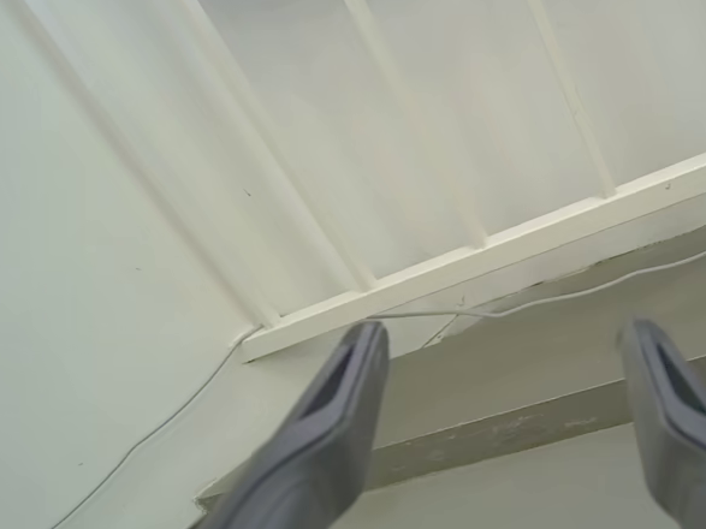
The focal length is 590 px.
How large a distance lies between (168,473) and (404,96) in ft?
2.347

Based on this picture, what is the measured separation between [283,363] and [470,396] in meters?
0.365

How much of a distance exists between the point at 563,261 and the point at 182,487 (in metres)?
0.759

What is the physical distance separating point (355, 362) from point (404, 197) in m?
1.001

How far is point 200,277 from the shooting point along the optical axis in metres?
1.008

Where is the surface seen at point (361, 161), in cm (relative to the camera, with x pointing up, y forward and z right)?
(18.2, 107.6, 1.9)

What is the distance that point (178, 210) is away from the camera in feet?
3.167

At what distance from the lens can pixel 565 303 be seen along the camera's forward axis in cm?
93.0

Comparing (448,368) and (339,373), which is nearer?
(339,373)

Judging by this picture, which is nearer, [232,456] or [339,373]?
[339,373]

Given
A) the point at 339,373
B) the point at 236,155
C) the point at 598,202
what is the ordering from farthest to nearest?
the point at 236,155, the point at 598,202, the point at 339,373

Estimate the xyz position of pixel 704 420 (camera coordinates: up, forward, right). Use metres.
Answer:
(-0.022, 0.073, 0.048)

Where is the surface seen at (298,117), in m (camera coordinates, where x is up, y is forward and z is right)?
(0.253, 1.066, -0.086)

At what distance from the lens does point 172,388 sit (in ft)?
3.325

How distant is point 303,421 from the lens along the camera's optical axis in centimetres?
8.7

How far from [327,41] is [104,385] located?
640 mm

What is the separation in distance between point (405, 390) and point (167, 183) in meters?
0.486

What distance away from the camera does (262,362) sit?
1.062 meters

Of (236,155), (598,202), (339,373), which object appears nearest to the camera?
(339,373)

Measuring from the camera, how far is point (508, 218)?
1031mm

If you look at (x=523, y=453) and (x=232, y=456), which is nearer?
(x=523, y=453)

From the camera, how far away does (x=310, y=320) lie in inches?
38.22

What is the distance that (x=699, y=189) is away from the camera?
687mm
